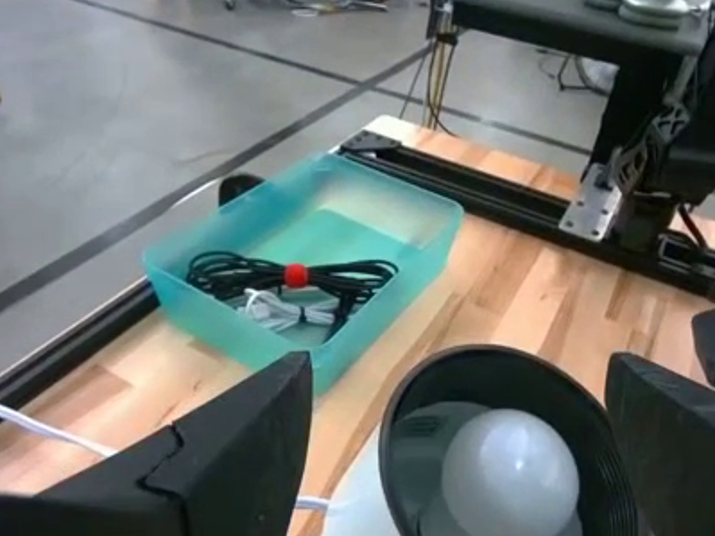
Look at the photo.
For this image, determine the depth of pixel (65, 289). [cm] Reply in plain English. Somewhere near 181 cm.
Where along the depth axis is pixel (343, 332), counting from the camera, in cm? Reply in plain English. 44 cm.
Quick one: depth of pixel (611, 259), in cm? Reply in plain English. 62 cm, roughly.
